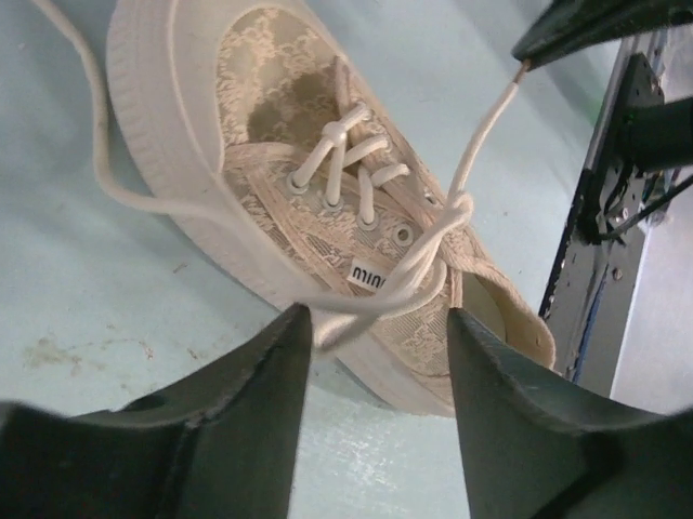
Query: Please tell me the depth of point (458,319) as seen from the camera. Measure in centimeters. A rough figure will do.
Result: 13 centimeters
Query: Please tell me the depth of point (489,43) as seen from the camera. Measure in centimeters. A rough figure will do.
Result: 33 centimeters
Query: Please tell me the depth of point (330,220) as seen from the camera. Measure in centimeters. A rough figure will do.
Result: 18 centimeters
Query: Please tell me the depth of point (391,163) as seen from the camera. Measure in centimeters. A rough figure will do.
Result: 20 centimeters
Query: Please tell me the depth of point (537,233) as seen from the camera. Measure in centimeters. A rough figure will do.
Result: 35 centimeters
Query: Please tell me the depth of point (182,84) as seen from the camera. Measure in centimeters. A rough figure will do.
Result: 16 centimeters
